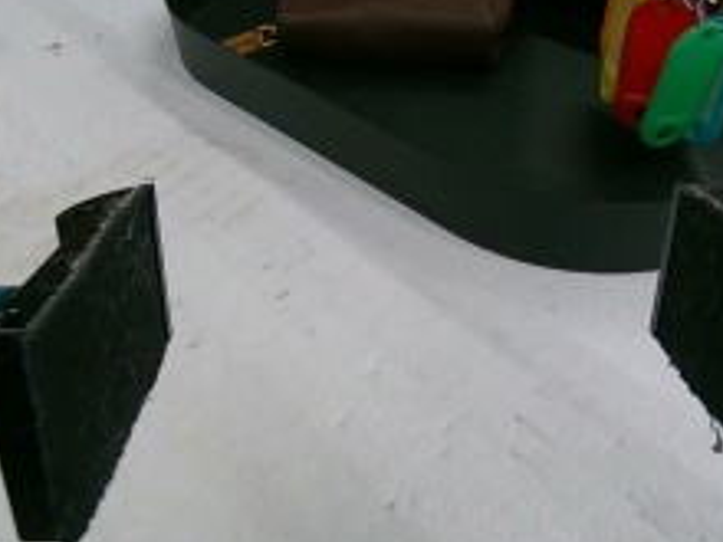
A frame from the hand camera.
Could you figure out which of the spot at pixel 619,156 and the spot at pixel 310,464 is farther away?
=> spot at pixel 619,156
The spot at pixel 67,481 to the spot at pixel 619,156, how far? [cm] Leave out the unit.
=> 24.1
Tell me whether the spot at pixel 527,248 is closer to the camera than the spot at pixel 64,346. Write 1 for yes and 0 for no.
=> 0
Which is nearest the camera out of the spot at pixel 67,481 and the spot at pixel 658,435?
=> spot at pixel 67,481
From this vantage point, how far off is the spot at pixel 550,225? [cm] Leave out the unit.
=> 22.2
